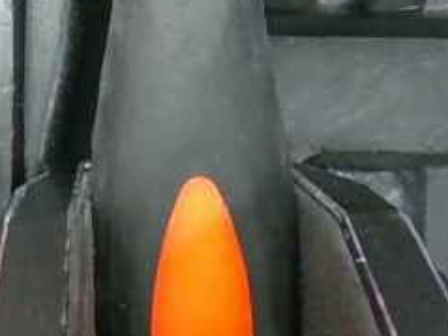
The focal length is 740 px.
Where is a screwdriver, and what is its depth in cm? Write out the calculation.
Pixel: (182, 79)
Opposite edges: (90, 173), (290, 165)
Span in pixels = sqrt((290 - 90)^2 + (173 - 165)^2) = 200 px
Actual span: about 2.4 cm
Depth = focal length * actual span / span in pixels = 740 * 2.4 / 200 = 8.9 cm
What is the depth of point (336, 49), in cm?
11.1
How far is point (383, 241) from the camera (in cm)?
7.4
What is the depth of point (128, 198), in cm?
8.5
